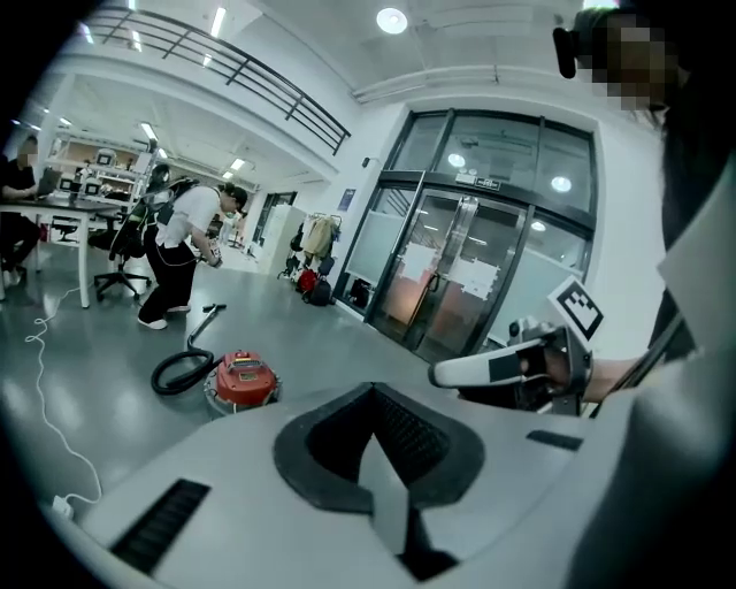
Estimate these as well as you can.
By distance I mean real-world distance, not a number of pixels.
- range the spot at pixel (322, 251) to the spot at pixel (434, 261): 1.77 m
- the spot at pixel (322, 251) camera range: 2.78 m
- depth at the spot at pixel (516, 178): 1.77 m
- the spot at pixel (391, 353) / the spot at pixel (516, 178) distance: 3.08 m
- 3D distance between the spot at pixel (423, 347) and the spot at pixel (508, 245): 1.79 m
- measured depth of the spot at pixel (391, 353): 2.20 m
